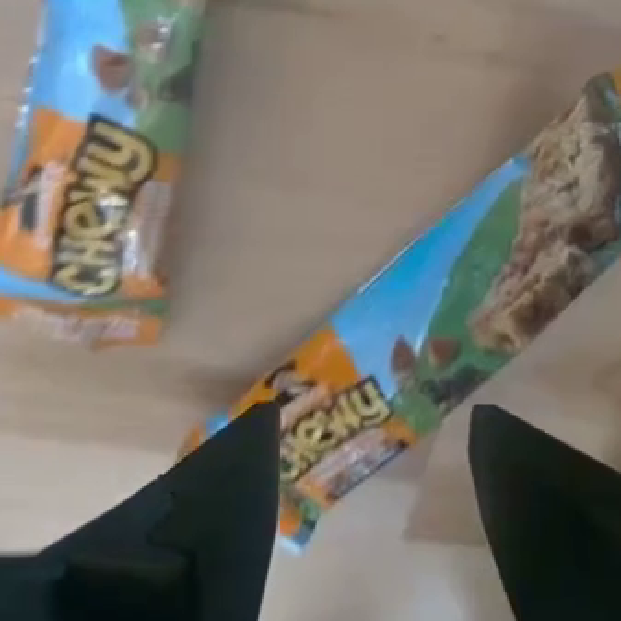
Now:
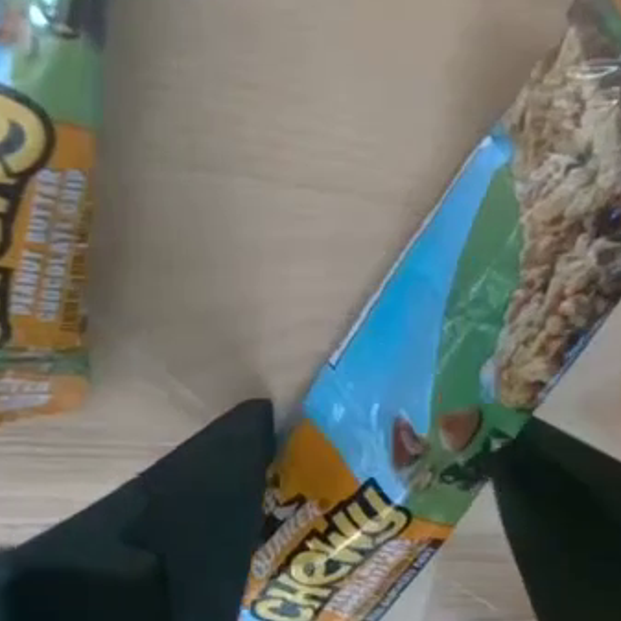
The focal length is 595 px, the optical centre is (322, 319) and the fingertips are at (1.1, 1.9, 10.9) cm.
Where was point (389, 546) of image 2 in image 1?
[371, 432]
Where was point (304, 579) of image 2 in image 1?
[304, 442]
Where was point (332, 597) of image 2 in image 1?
[317, 463]
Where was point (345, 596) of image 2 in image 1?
[327, 465]
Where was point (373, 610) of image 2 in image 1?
[342, 485]
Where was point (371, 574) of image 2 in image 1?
[351, 451]
